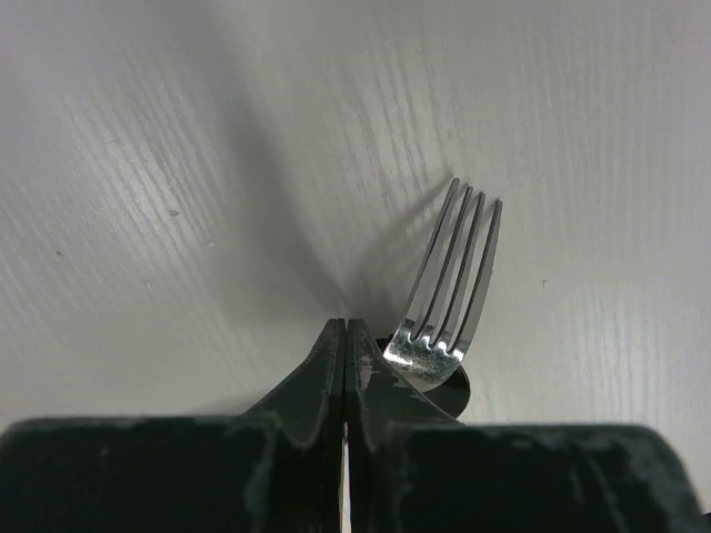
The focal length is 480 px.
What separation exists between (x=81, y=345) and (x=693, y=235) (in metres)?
0.206

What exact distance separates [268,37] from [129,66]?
3.5 cm

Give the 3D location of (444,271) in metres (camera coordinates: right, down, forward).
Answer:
(0.028, 0.002, 0.150)

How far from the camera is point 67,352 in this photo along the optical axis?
0.146m

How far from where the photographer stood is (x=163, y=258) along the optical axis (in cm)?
13.9

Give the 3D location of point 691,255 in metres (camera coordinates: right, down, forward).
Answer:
(0.119, -0.004, 0.170)

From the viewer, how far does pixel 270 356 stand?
15.8cm

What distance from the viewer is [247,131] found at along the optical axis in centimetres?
12.9

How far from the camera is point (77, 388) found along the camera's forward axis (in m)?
0.152

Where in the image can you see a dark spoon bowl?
(454, 385)

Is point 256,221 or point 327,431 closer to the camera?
point 327,431

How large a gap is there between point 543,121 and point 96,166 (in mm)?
126

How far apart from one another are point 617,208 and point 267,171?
0.371 ft

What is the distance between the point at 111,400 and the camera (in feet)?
0.510

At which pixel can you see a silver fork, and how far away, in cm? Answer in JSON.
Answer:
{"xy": [421, 360], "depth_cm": 14.0}

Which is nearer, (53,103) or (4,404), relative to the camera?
(53,103)

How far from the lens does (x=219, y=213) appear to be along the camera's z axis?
5.39 inches

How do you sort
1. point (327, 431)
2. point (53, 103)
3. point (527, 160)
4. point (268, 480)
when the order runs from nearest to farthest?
point (268, 480) → point (327, 431) → point (53, 103) → point (527, 160)

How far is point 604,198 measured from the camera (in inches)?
6.10
